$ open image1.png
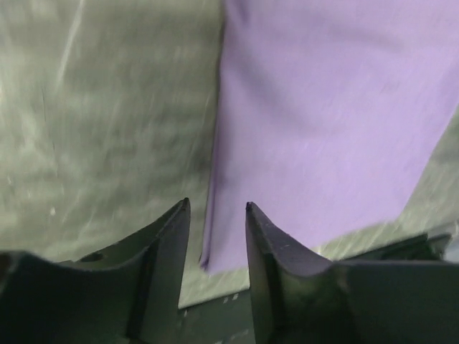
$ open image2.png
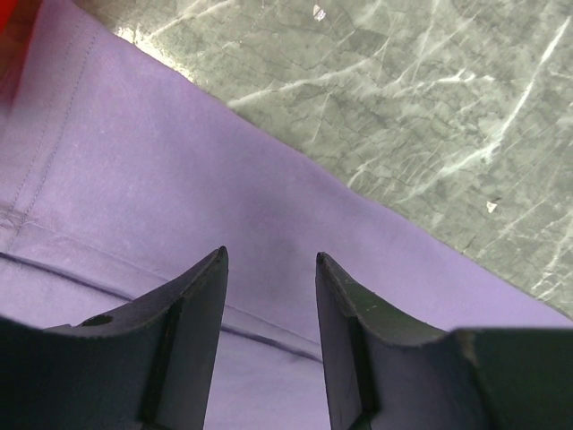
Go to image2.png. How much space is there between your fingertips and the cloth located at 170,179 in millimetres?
about 71 mm

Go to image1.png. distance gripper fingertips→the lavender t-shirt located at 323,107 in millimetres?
about 110 mm

